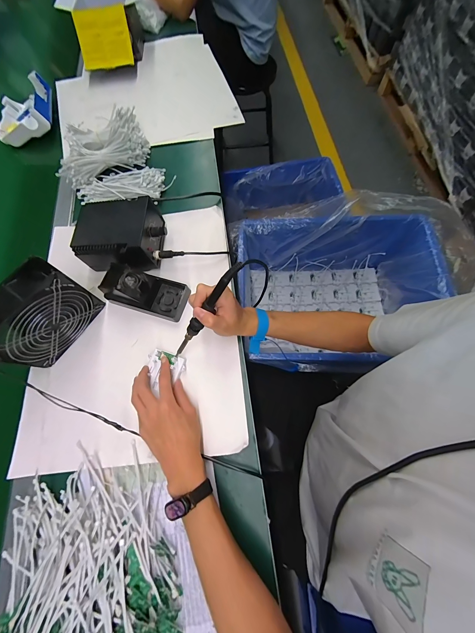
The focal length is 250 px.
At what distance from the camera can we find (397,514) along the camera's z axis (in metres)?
0.23

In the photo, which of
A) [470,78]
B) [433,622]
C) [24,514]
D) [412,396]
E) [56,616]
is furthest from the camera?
[470,78]

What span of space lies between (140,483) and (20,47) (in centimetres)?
170.9

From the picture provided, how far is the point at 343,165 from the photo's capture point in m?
1.48

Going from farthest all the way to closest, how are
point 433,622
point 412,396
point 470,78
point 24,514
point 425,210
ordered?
point 470,78 > point 425,210 > point 24,514 > point 412,396 > point 433,622

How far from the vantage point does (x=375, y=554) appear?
23.6 cm

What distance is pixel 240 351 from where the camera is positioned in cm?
44.2

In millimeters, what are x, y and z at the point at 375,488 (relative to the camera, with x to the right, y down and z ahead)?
(144, 178, 274)

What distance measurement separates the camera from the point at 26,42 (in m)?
0.98

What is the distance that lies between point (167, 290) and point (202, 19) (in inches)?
44.02

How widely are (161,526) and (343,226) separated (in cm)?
78.2

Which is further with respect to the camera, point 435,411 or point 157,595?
point 157,595

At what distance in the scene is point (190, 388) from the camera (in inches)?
17.03

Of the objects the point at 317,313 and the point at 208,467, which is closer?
the point at 208,467

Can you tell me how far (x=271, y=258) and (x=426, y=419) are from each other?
0.65 m

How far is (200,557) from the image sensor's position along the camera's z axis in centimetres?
30.8

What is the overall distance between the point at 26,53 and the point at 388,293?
177.5cm

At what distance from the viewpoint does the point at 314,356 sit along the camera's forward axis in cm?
60.2

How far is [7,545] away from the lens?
14.39 inches

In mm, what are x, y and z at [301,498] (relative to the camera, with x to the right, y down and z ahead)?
(120, 344, 496)

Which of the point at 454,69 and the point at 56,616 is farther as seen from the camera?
the point at 454,69

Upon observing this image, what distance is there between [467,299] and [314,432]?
0.30m

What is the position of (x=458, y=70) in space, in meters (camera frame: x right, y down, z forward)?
(0.811, -0.907, 0.897)
